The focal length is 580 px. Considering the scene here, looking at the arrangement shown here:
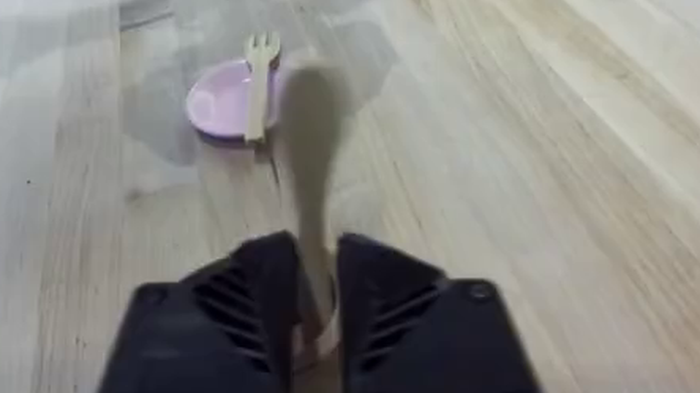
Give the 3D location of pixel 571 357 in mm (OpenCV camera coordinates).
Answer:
(90, 66, 242)

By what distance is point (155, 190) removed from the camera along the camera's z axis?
0.335 metres

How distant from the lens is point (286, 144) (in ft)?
1.144

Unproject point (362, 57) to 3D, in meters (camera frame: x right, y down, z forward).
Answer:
(0.008, -0.096, 0.400)

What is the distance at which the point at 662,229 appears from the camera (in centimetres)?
28.0

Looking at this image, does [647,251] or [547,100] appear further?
[547,100]

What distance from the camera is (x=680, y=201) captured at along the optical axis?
0.289m

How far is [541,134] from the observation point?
1.085 feet

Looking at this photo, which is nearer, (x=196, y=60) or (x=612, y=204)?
(x=612, y=204)

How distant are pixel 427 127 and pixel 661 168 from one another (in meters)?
0.122

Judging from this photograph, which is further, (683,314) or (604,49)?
(604,49)

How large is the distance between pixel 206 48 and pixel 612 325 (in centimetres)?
32.9

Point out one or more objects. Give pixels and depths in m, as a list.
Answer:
- pink plate (222, 97): 0.380 m
- wooden fork (258, 76): 0.377 m
- wooden spoon (308, 152): 0.342 m

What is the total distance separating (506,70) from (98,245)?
0.267 metres

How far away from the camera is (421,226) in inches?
11.63

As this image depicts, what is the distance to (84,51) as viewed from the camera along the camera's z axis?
450 mm

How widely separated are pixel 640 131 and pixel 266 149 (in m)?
0.209

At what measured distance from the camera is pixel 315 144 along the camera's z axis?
1.135 feet
